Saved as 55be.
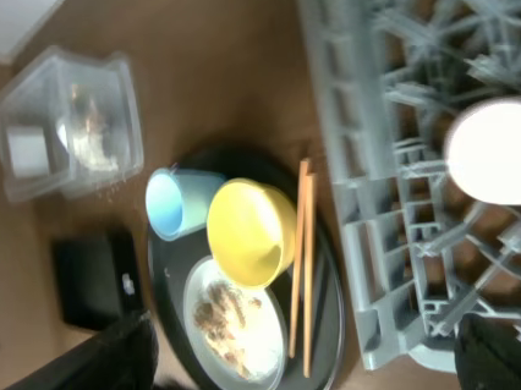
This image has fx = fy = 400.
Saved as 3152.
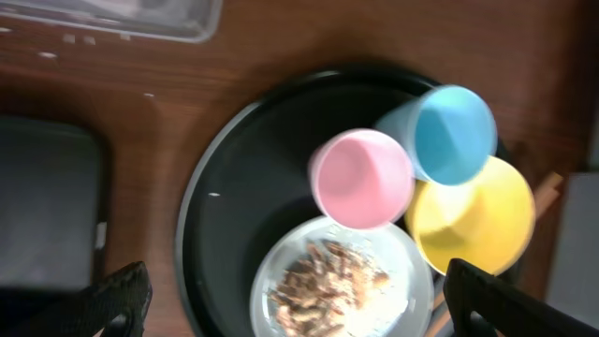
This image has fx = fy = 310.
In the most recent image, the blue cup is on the right.
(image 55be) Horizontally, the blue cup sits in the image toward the left.
